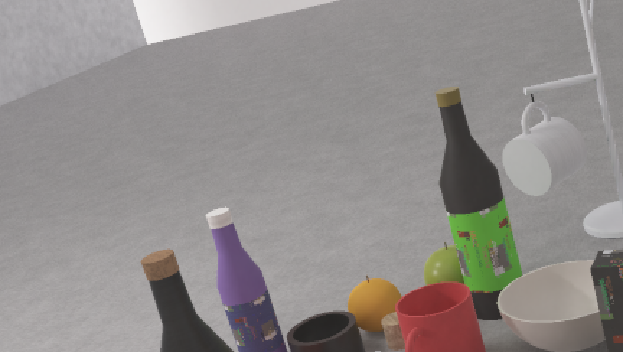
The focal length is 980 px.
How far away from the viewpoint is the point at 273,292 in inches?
62.16

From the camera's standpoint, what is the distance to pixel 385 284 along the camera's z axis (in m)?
1.305

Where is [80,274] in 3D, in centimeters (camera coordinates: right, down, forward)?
(-45.7, 19.6, 197.6)

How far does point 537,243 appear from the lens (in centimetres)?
145.7

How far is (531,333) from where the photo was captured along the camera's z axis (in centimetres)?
109.0

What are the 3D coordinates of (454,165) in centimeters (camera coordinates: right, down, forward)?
(17.8, -1.3, 121.2)

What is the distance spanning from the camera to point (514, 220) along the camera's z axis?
1.577 meters

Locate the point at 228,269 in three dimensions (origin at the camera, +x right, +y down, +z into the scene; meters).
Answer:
(-0.104, 0.117, 1.238)

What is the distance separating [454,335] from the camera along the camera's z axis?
1114mm

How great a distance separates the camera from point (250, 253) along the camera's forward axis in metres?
1.801

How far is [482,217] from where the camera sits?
1214 millimetres

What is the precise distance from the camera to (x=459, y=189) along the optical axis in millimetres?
1209

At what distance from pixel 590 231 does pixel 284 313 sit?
18.50 inches
